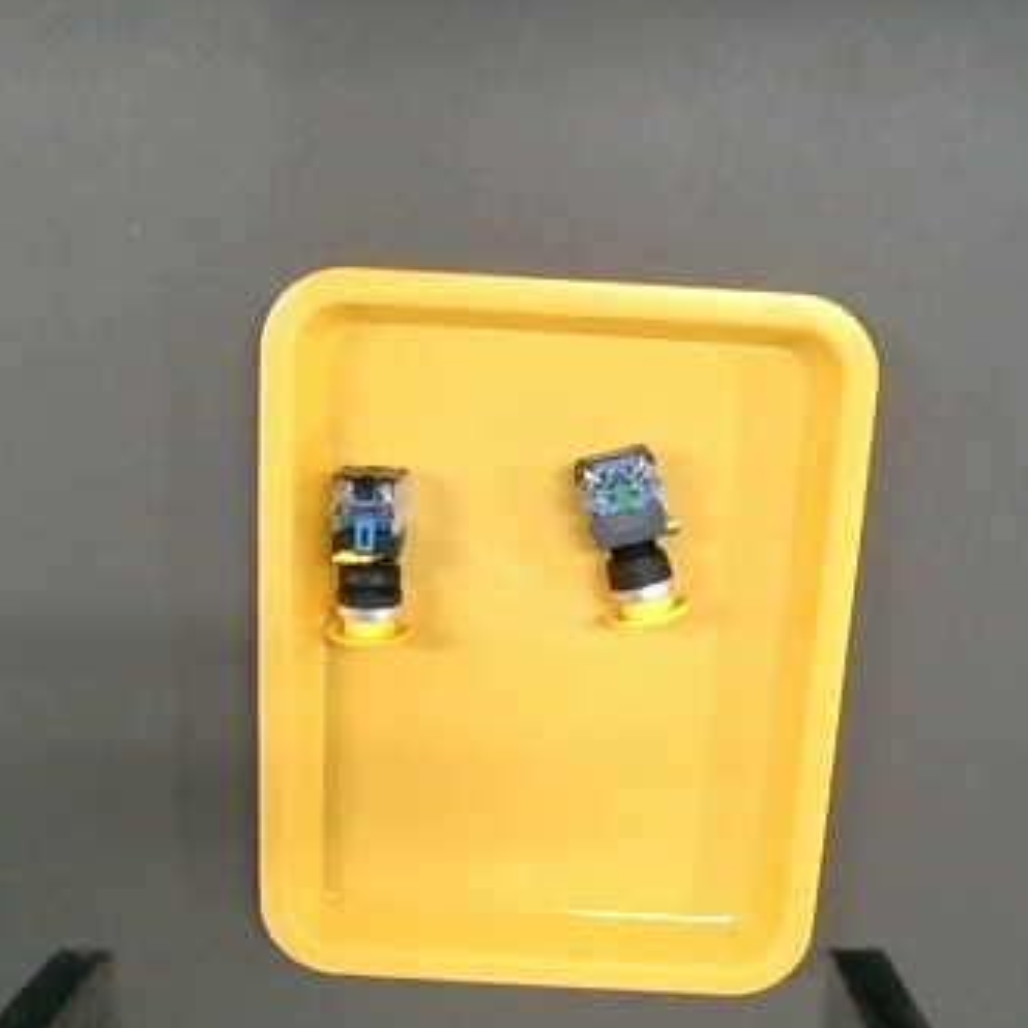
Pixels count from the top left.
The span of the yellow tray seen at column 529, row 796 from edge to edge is 26.2 centimetres.
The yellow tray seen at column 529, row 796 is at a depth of 58.6 centimetres.
